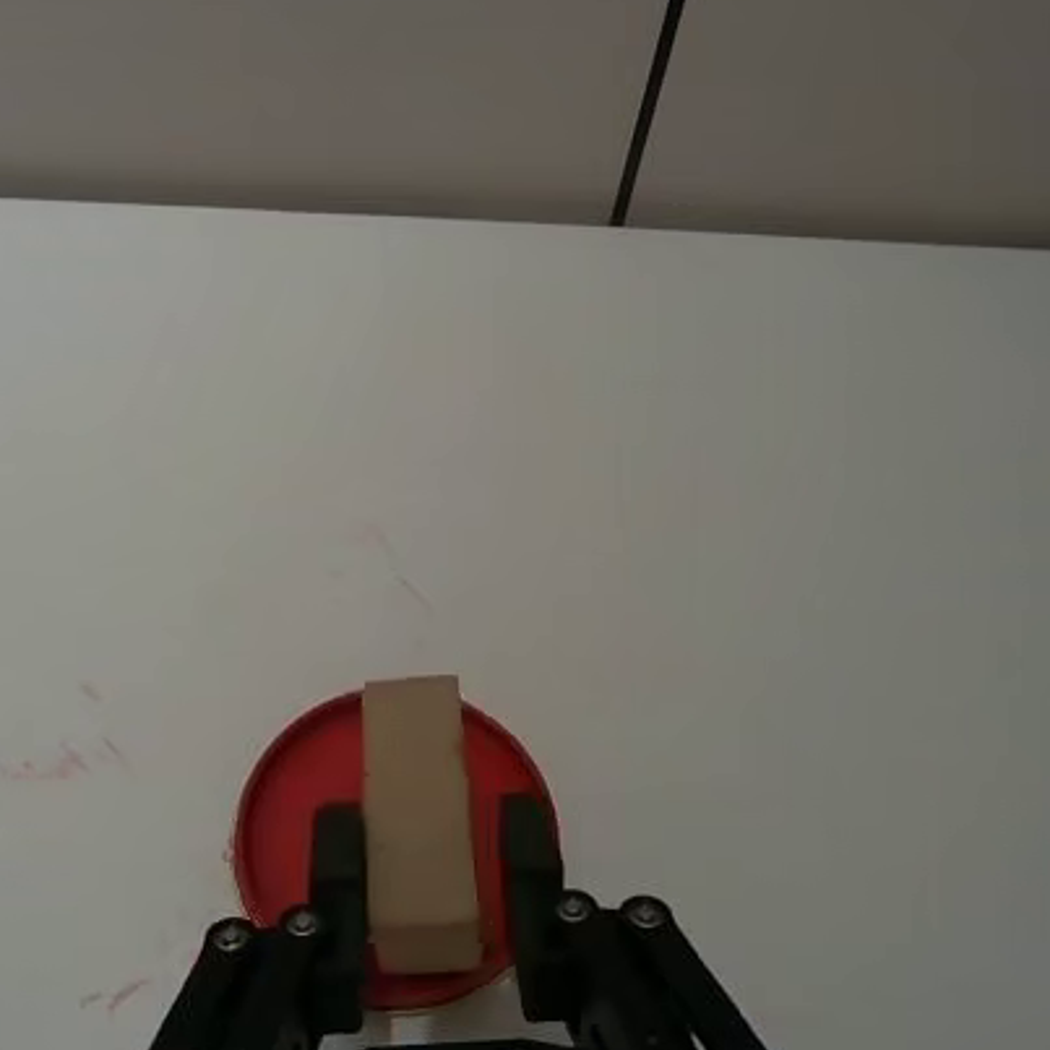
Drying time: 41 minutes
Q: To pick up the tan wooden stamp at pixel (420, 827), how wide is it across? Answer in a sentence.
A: The span of the tan wooden stamp at pixel (420, 827) from edge to edge is 0.7 inches.
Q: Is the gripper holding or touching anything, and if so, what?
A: Not clearly; a tan block is between its jaws
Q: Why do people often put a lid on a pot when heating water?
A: A lid keeps heat in, so the water boils sooner.
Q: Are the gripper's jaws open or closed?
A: Partly open
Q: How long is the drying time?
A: 41 minutes
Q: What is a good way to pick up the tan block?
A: Grip it by its long sides
